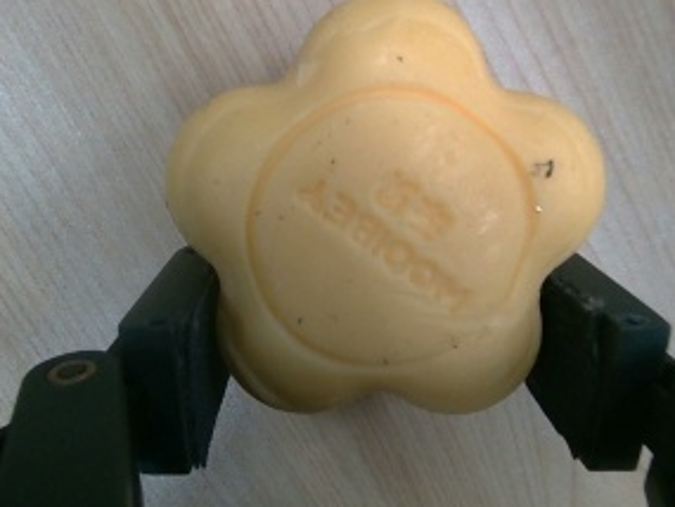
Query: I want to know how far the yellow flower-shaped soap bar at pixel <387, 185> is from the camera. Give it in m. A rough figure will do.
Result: About 0.07 m.
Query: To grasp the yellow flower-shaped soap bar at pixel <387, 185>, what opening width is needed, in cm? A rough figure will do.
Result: About 6 cm.
